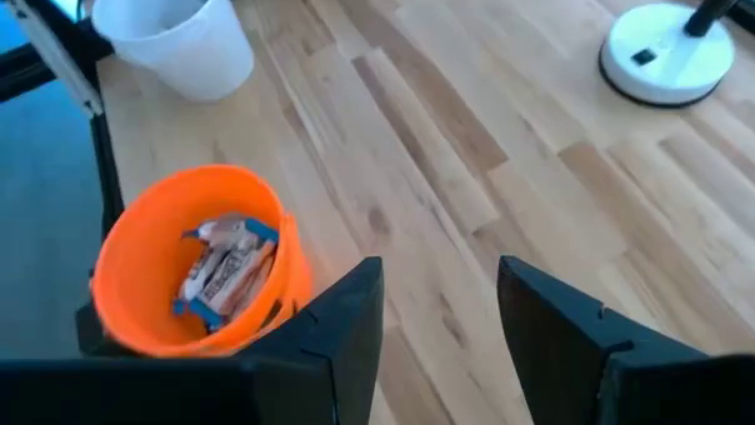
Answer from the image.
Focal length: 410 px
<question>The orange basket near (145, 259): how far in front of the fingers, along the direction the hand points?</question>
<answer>~20.0 centimeters</answer>
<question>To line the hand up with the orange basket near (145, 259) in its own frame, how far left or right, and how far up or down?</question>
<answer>22.9 centimeters left / 10.5 centimeters down</answer>
